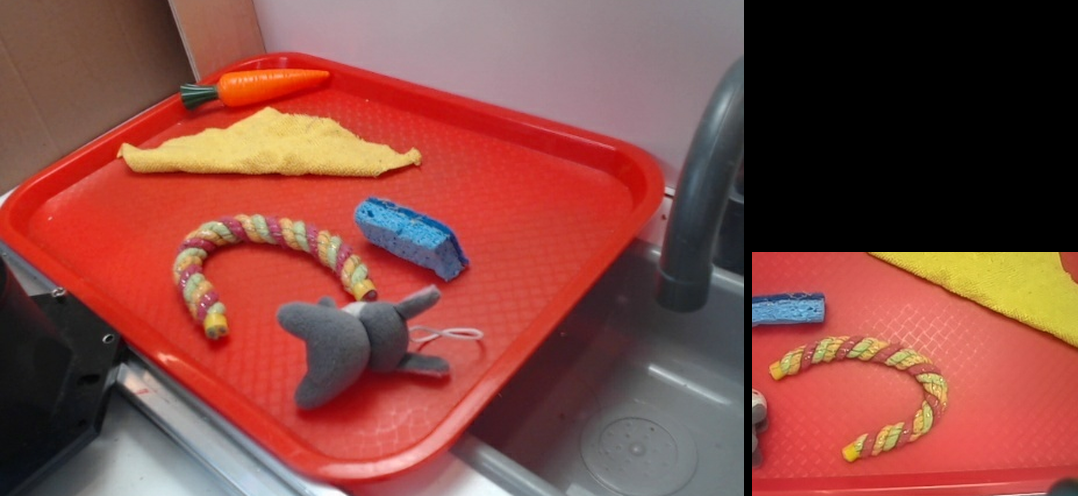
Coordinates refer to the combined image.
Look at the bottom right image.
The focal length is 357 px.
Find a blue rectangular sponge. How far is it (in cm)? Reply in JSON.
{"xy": [781, 310], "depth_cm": 26.9}
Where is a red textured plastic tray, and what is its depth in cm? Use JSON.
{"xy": [911, 477], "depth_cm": 28.8}
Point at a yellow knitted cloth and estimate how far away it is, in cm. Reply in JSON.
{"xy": [1000, 266], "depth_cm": 29.3}
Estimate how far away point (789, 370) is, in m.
0.280
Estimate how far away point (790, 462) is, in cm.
28.8
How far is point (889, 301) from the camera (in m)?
0.298
